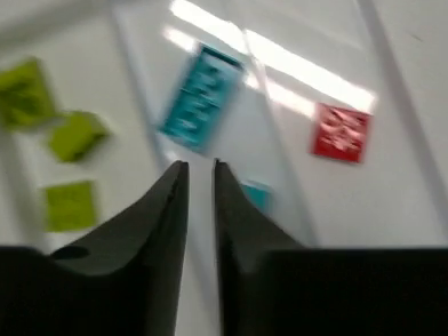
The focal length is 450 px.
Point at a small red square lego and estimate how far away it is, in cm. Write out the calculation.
Pixel: (342, 128)
Opposite edges: (317, 128), (366, 139)
Size in the image = √((366 − 317)² + (139 − 128)²) = 50 px
Physical size ≈ 3.3 cm
Depth = focal length × physical size / size in the image = 450 × 3.3 / 50 = 29.7 cm
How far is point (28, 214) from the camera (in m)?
0.33
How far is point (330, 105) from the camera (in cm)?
29.9
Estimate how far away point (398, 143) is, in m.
0.29
